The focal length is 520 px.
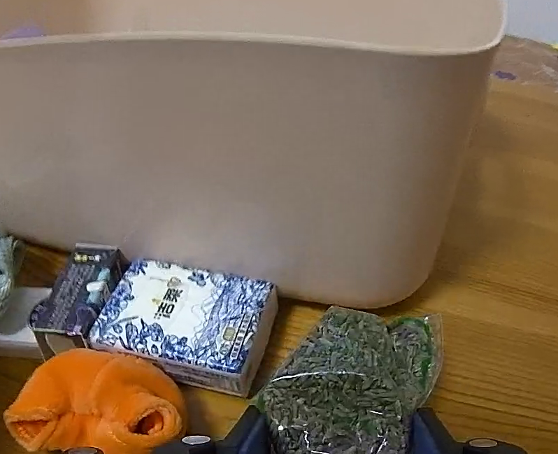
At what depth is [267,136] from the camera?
0.539ft

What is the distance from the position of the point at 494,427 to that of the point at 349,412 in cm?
8.1

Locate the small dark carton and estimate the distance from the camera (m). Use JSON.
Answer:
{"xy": [80, 292], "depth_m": 0.203}

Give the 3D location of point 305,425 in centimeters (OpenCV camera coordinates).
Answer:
(0.6, 5.0, 12.5)

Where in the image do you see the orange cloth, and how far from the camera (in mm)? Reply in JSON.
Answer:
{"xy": [97, 411], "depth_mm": 157}

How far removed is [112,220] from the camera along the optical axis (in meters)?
0.214

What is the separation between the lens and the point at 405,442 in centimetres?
12.3

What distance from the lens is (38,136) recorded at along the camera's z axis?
195 mm

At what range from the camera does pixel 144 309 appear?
19.5 cm

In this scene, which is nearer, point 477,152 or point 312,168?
point 312,168

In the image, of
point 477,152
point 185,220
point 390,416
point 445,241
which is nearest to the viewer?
point 390,416

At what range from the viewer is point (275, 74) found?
15.0 centimetres

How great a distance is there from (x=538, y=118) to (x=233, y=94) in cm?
32.9

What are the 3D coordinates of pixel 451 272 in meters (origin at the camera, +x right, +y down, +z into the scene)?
(0.083, 0.021, 0.241)

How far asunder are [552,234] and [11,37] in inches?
14.36

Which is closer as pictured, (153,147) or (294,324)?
(153,147)

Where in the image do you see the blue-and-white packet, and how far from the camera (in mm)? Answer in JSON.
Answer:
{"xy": [188, 323], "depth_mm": 189}

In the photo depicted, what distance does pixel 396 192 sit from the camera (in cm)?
17.1

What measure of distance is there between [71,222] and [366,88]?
0.485 feet

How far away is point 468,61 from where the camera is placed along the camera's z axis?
14.4 centimetres
